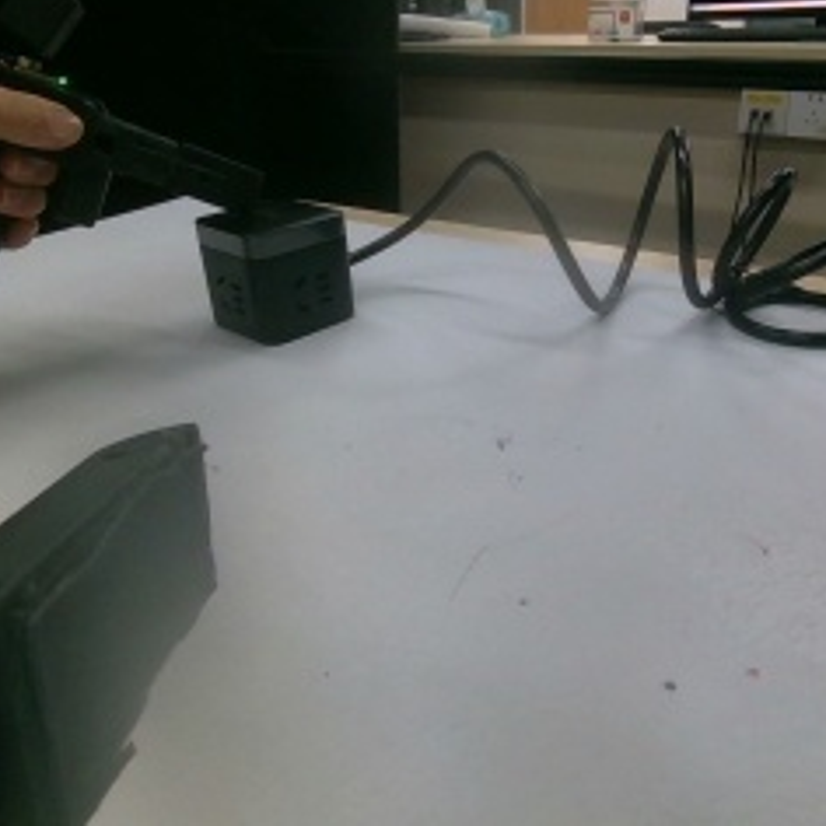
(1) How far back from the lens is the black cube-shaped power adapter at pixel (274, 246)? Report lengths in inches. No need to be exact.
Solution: 14 in.
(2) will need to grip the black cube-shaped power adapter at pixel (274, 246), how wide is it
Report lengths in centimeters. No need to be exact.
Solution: 7 cm.
